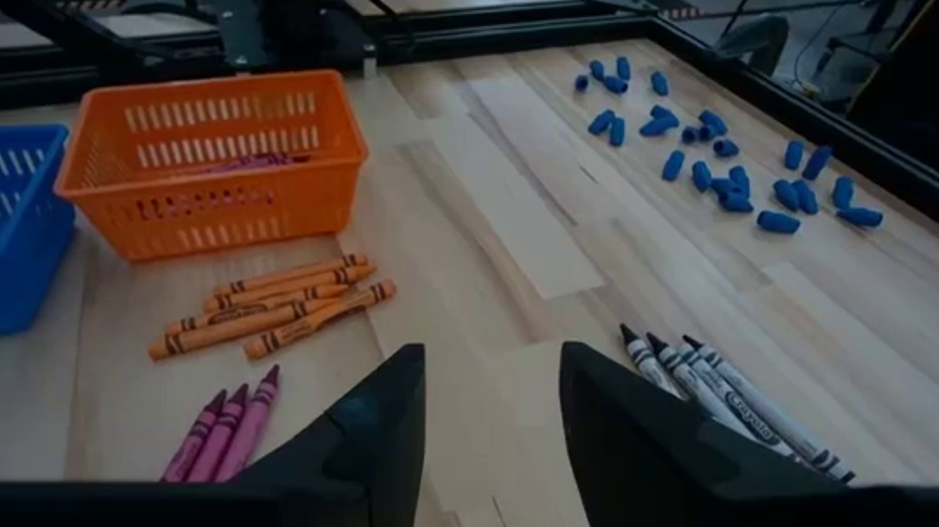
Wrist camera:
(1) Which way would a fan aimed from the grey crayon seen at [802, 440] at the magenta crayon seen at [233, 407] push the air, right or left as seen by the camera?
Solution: left
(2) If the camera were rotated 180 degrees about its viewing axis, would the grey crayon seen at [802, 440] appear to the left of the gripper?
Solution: yes
